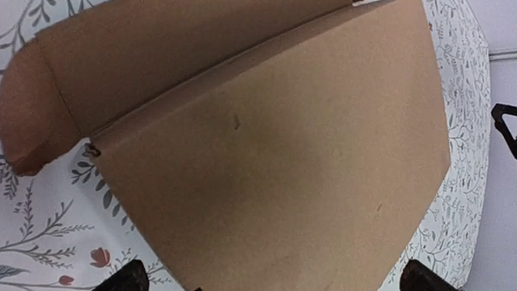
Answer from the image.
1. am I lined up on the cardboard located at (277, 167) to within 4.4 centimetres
Yes
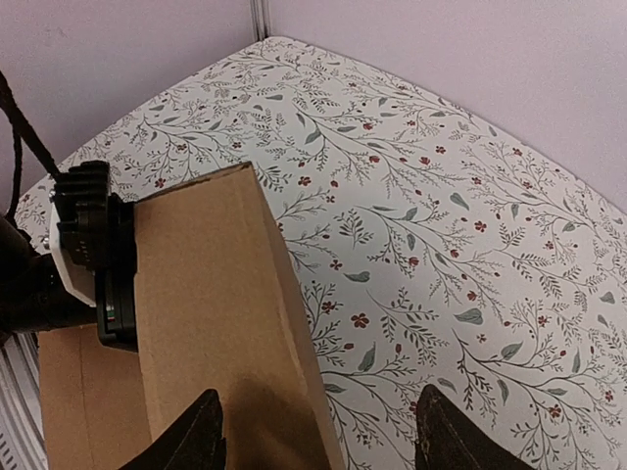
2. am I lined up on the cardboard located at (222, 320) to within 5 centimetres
Yes
